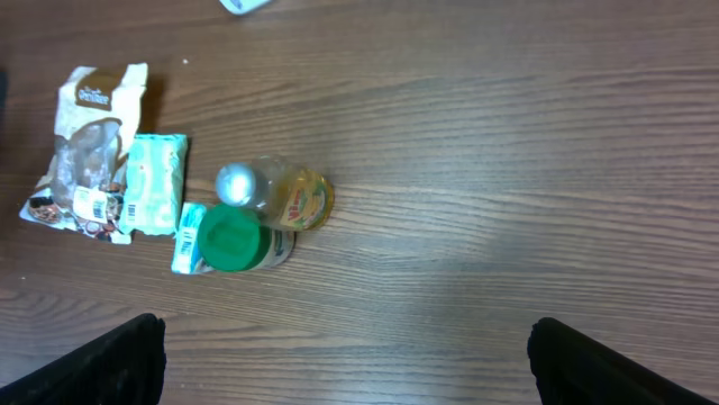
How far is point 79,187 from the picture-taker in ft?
1.474

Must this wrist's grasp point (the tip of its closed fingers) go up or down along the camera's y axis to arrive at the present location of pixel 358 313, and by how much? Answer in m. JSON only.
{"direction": "down", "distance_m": 0.084}

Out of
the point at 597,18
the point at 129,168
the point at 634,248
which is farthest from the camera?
the point at 129,168

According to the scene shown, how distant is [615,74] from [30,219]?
27.57 inches

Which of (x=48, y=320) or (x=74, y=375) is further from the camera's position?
(x=48, y=320)

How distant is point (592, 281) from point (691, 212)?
10.5 cm

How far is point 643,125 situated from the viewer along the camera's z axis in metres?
0.341

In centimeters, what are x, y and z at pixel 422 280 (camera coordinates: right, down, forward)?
(6.8, 8.2, 37.4)

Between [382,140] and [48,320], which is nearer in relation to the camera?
[382,140]

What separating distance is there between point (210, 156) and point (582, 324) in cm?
43.9

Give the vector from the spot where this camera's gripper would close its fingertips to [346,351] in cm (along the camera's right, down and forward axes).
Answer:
(-1.0, 12.4, 29.0)

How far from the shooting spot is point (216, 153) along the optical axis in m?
0.446

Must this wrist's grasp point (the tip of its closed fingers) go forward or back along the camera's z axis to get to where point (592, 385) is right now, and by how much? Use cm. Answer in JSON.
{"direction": "back", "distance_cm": 2.4}

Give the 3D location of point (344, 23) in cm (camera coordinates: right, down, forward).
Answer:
(-1.4, -20.7, 42.3)

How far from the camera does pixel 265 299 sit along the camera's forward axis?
413mm

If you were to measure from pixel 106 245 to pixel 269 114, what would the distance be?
27.8cm

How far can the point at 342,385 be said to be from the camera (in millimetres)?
382

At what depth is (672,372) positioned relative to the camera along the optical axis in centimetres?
31.5

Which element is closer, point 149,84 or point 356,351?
point 356,351

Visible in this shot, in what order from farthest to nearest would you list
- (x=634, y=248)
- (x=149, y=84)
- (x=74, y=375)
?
(x=149, y=84)
(x=634, y=248)
(x=74, y=375)

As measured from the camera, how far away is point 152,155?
0.434 m

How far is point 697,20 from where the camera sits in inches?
13.33

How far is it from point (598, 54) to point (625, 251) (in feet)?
0.631

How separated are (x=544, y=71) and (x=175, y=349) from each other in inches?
20.27

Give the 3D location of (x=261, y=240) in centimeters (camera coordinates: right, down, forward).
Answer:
(-8.7, 3.6, 33.3)

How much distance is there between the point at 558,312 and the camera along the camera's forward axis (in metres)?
0.341

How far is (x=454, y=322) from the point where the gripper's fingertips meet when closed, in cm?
29.8
